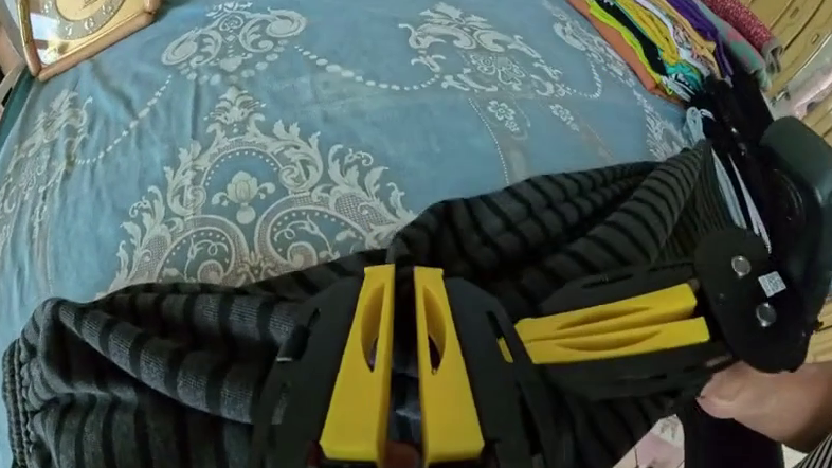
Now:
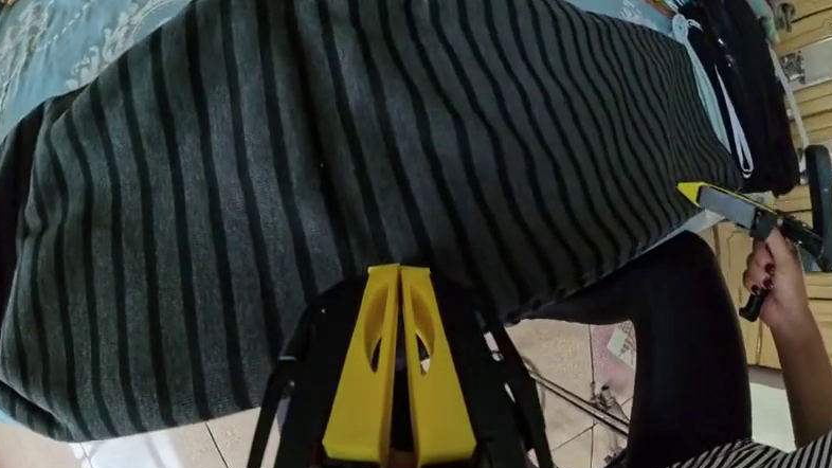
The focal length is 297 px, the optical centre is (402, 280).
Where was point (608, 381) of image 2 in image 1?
[651, 462]
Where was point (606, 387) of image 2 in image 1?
[650, 467]
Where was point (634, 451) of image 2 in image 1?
out of view
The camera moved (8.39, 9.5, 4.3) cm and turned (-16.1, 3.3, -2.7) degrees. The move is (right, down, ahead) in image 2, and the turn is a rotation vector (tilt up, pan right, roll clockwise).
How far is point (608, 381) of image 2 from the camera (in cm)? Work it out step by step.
Same point in image 1: (651, 462)
Lens distortion: too large to triangulate
Estimated depth ~ 101.0 cm
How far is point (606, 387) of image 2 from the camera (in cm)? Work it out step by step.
Same point in image 1: (650, 467)
Lens distortion: too large to triangulate
Estimated depth ~ 100.3 cm
